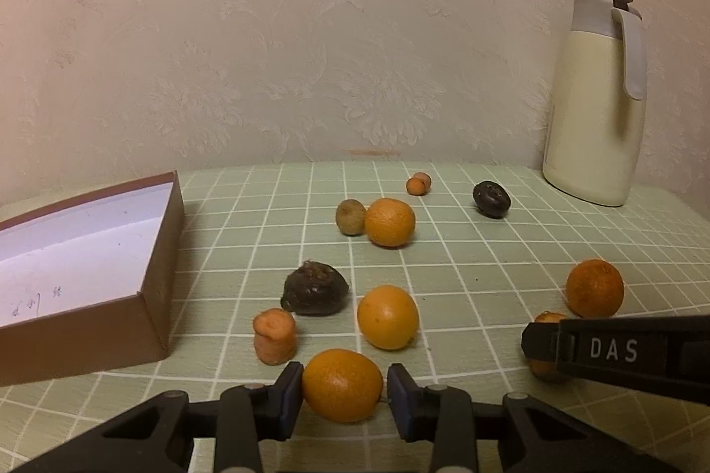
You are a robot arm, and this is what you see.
Question: The smooth orange at 341,385 — how wide is it in reality?
A. 1.5 cm B. 3.2 cm
Answer: B

Question: Does the carrot stub at 275,341 stretch wider than 1 cm?
A. No B. Yes
Answer: B

Question: What's the z-distance of the cream jug at 595,102 from the camera?
A. 31.8 cm B. 17.6 cm C. 57.5 cm
Answer: A

Question: Find which of the kiwi at 351,216 and the dark fruit at 314,289 lies farther from the camera.
A. the kiwi B. the dark fruit
Answer: A

Question: what is distance of the open brown box at 108,265 to the camera
A. 39.8 cm B. 26.6 cm
Answer: B

